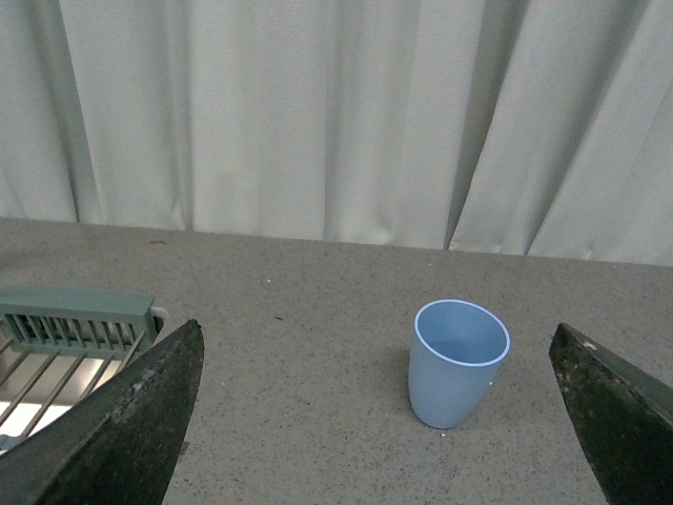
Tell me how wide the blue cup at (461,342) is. around 70 mm
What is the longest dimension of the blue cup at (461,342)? around 115 mm
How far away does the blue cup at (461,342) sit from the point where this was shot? around 400 mm
